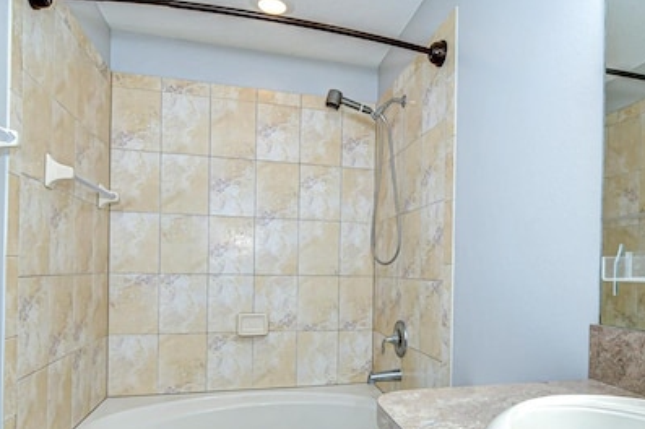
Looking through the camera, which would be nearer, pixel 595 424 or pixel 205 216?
pixel 595 424

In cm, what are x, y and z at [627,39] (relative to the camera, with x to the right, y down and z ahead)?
(66, -37, 94)

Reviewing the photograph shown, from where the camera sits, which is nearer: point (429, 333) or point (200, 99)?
point (429, 333)

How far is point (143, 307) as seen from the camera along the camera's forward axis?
237cm

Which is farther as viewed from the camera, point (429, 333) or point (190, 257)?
point (190, 257)

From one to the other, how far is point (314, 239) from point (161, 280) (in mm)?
818

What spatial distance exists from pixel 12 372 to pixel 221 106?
159 cm

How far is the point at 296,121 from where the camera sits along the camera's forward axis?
2.59 m

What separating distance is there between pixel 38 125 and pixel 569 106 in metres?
1.57

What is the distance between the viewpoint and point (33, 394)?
148cm

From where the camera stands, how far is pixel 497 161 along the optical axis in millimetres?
1350

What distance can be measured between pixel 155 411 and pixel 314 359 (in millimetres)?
826

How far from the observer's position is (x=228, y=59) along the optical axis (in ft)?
8.40

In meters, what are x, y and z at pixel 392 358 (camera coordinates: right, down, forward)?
(0.36, 0.73, 2.21)

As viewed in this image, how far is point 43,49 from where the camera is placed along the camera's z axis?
5.34ft

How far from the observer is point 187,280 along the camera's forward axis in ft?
7.94

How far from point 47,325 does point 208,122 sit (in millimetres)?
1278

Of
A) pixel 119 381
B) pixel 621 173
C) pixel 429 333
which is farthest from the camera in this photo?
pixel 119 381

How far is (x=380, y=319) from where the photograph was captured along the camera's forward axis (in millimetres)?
2404

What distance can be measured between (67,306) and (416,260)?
4.55 ft

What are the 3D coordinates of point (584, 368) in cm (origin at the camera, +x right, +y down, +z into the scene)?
(59, 35, 94)

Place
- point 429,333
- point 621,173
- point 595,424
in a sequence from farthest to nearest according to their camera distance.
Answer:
point 429,333, point 621,173, point 595,424

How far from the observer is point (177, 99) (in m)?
2.48
